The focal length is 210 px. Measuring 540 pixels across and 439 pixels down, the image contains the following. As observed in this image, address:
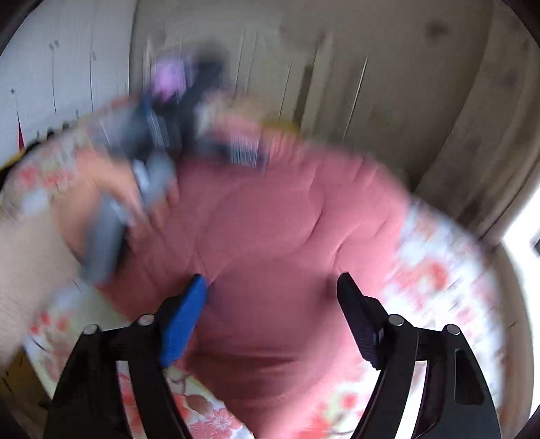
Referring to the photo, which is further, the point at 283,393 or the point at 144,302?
the point at 144,302

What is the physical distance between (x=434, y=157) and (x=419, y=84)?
0.373 metres

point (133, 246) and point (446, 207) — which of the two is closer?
point (133, 246)

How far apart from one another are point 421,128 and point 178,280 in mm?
1130

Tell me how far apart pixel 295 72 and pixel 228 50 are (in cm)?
45.8

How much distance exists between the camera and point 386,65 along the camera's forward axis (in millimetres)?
694

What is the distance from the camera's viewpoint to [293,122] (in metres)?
1.061

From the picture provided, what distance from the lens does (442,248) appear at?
29.2 cm

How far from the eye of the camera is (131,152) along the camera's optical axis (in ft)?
0.397

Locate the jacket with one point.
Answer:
(277, 219)

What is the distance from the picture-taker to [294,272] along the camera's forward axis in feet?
0.376

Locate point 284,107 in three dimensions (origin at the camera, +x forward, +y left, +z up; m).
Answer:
(1.034, -0.076, 0.595)

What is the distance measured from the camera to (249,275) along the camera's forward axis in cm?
11.4

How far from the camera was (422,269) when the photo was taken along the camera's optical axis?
25.0 centimetres

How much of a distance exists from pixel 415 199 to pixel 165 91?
2.897ft

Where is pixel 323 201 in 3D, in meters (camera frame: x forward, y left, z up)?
(0.148, -0.037, 0.013)

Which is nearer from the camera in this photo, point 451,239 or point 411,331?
point 411,331

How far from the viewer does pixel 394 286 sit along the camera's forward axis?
0.225 m
